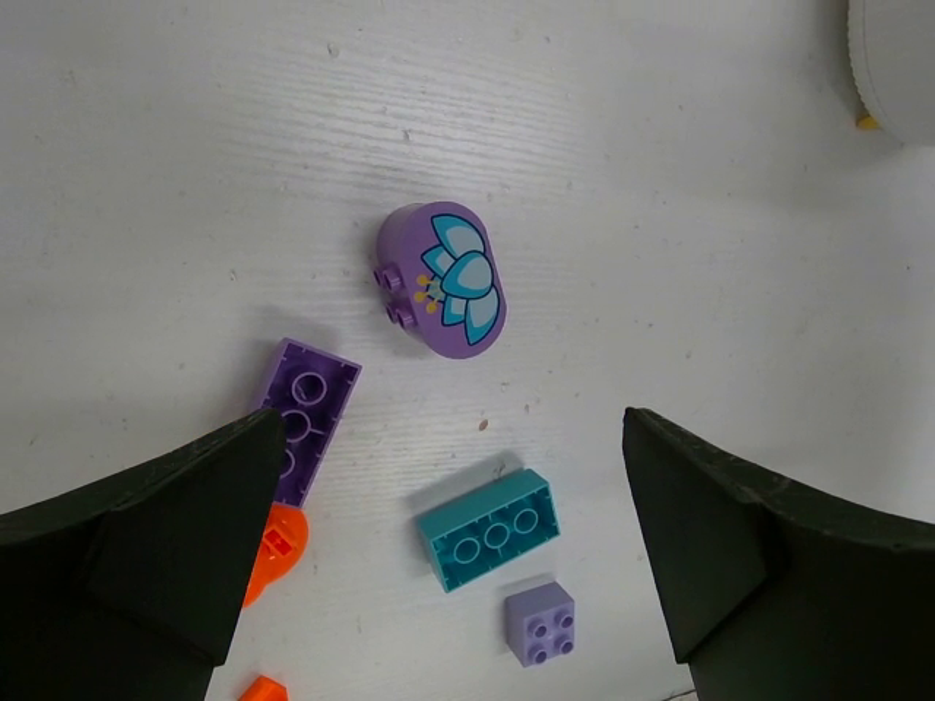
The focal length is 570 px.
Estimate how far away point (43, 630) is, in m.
0.068
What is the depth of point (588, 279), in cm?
28.5
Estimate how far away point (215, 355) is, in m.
0.224
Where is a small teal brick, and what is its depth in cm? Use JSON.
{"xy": [478, 532], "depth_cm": 27.0}
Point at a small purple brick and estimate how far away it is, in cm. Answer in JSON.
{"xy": [541, 614], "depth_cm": 29.6}
